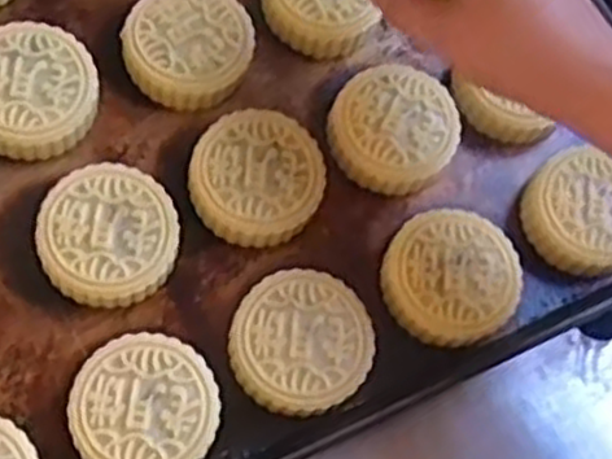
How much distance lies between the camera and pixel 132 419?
44.0 centimetres

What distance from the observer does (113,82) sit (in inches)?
21.05

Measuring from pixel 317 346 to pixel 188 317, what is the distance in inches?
2.80

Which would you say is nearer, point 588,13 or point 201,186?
point 588,13

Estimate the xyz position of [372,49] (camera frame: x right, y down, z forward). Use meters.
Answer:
(0.039, -0.106, 0.566)

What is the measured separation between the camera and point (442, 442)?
52.3 centimetres

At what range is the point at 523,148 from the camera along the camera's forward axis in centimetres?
56.4

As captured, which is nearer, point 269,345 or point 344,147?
point 269,345

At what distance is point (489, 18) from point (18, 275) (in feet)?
0.862

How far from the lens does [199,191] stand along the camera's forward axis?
1.643ft

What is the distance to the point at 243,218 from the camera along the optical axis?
0.492 metres

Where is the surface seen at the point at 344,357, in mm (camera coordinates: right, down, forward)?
(19, 63, 470)

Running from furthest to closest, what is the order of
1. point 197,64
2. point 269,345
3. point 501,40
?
1. point 197,64
2. point 269,345
3. point 501,40

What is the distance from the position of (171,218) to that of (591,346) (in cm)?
25.3

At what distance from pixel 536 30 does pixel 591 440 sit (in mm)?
241

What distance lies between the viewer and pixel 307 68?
55.5 centimetres

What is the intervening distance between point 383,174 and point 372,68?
0.065 metres

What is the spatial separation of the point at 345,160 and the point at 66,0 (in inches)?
7.30

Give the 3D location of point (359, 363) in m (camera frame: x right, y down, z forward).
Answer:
(0.027, 0.067, 0.472)

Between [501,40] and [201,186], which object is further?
[201,186]

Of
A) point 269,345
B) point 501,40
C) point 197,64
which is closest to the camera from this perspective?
point 501,40

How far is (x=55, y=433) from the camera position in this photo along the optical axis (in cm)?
45.3

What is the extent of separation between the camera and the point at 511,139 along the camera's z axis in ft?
1.839
